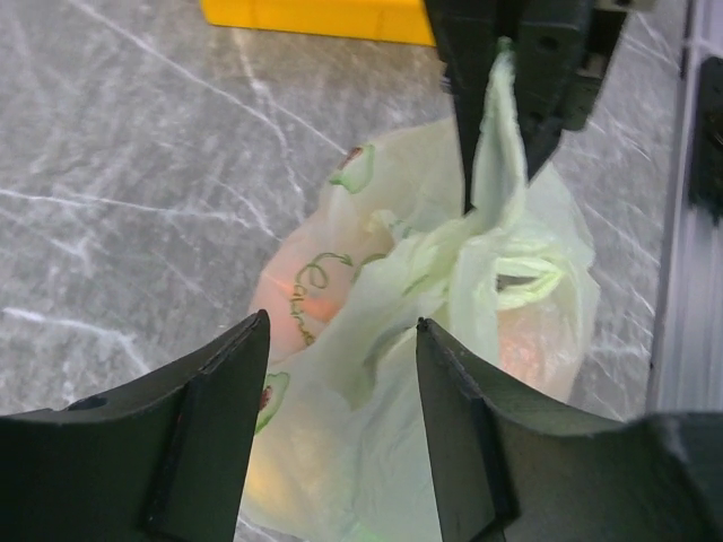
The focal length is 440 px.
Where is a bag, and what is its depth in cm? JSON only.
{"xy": [342, 486], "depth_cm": 24.7}
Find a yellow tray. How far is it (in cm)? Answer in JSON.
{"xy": [398, 22], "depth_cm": 43.6}
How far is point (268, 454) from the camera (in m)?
0.265
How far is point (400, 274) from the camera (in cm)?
21.3
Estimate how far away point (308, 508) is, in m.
0.257
